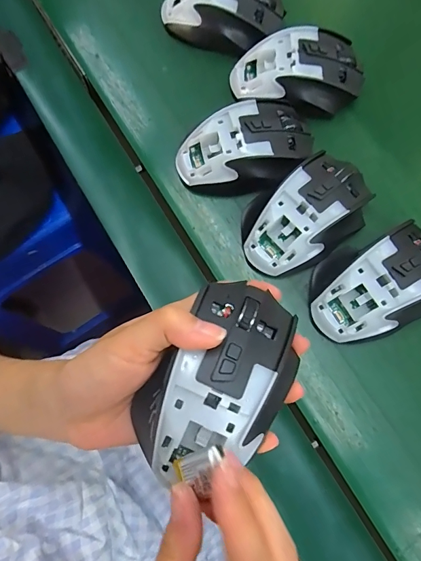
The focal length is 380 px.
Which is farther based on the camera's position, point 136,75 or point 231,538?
point 136,75

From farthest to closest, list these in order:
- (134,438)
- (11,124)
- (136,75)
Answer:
(136,75) → (11,124) → (134,438)

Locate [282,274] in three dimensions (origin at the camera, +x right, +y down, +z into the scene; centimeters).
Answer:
(5.8, -0.5, 30.7)

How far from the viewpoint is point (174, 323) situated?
183mm

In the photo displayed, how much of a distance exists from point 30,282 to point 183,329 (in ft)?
1.715

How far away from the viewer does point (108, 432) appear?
209 mm

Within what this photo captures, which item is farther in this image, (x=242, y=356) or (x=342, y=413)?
(x=342, y=413)

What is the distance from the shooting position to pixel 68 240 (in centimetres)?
59.4

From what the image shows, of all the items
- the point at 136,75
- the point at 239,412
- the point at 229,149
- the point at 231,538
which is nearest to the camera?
the point at 231,538

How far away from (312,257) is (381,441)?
0.488ft

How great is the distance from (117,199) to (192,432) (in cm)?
21.4

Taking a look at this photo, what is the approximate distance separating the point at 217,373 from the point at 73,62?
1.160 ft

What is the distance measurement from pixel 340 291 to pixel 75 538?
272mm

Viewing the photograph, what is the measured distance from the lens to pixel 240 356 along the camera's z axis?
0.624ft

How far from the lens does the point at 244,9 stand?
1.148 ft

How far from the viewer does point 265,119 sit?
311 mm

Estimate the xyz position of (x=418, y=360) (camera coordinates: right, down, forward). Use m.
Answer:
(0.163, 0.063, 0.297)

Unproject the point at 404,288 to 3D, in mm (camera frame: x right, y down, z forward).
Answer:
(139, 6, 272)

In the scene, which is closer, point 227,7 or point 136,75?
point 227,7

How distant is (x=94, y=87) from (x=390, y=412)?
1.289ft

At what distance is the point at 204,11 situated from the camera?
13.85 inches

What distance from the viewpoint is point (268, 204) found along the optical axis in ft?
0.967

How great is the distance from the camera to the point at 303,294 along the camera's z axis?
0.309 m
